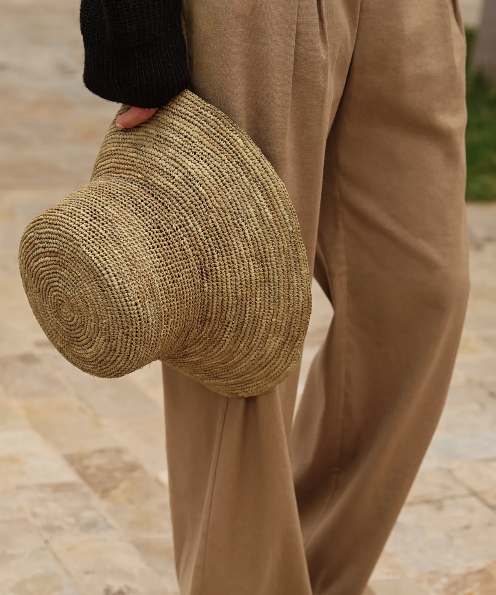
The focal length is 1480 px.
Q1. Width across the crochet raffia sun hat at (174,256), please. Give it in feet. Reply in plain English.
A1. The crochet raffia sun hat at (174,256) is approximately 1.0 feet in width.

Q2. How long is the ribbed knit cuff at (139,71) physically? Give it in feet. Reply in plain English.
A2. In real life, the ribbed knit cuff at (139,71) is about 0.4 feet long.

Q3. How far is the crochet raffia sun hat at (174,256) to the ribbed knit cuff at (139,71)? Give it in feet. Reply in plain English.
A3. The real-world distance between the crochet raffia sun hat at (174,256) and the ribbed knit cuff at (139,71) is approximately 0.6 feet.

